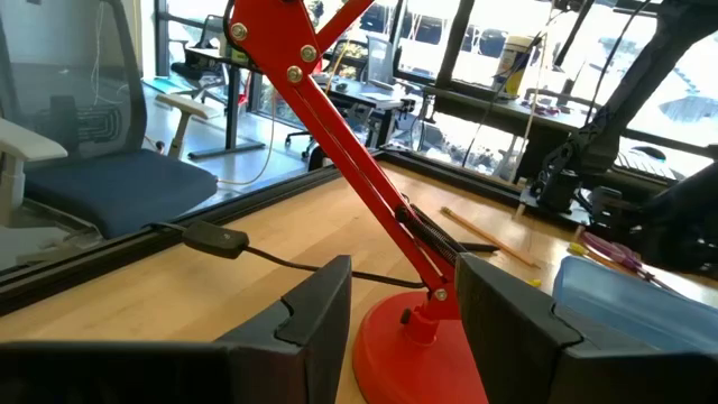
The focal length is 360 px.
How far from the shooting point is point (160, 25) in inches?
135.04

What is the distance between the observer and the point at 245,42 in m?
0.192

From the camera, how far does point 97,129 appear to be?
1.196 m

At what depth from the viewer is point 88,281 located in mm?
303

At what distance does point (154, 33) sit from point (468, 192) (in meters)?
3.852

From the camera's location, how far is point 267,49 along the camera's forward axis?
0.193m

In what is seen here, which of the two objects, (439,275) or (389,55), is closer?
(439,275)

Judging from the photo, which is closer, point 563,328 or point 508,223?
point 563,328

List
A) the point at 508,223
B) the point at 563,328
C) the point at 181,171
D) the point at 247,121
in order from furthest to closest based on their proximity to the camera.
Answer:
1. the point at 247,121
2. the point at 181,171
3. the point at 508,223
4. the point at 563,328

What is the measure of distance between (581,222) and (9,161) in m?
1.298

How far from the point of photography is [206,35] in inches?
123.36

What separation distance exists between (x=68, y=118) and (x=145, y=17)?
2.891 m

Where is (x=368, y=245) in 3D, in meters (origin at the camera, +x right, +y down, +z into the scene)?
(0.008, 0.050, 0.462)

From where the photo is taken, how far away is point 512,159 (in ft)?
3.410

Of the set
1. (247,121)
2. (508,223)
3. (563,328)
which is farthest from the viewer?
(247,121)

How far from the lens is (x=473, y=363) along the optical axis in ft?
0.921

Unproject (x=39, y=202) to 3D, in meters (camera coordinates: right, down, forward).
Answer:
(-0.890, -0.010, 0.992)

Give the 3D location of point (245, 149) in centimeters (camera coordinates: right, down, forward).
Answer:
(-92.9, -44.6, 287.6)

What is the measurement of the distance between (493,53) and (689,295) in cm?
105.3

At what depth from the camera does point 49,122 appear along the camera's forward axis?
1.059 meters

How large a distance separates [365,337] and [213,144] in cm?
285.9

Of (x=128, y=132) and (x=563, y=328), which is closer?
(x=563, y=328)

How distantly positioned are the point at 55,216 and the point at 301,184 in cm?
88.2
